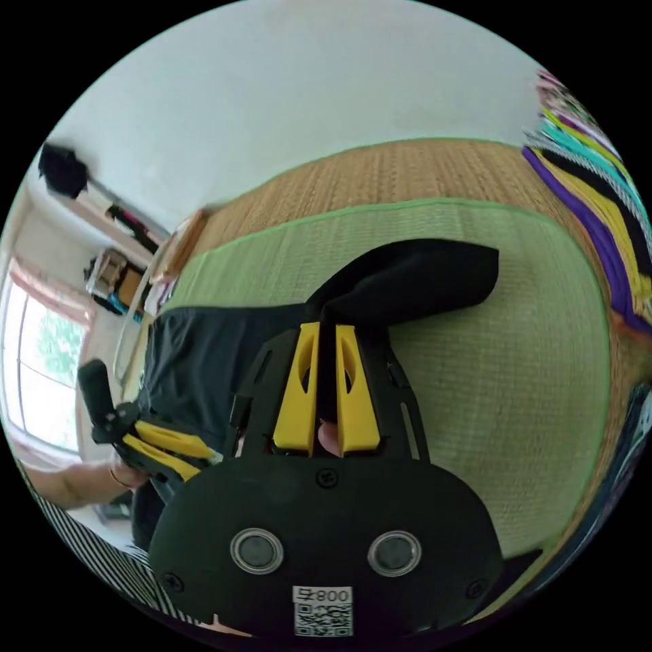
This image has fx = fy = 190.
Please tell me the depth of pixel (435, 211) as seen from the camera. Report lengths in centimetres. 27 centimetres from the camera.
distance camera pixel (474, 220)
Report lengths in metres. About 0.24 metres from the camera.
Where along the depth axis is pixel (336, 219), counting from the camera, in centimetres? It's roughly 37 centimetres from the lens.
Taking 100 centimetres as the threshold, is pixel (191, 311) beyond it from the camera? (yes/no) no
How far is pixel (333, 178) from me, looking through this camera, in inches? The camera is 17 inches from pixel (333, 178).
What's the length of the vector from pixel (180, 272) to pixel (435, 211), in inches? Just about 42 inches.
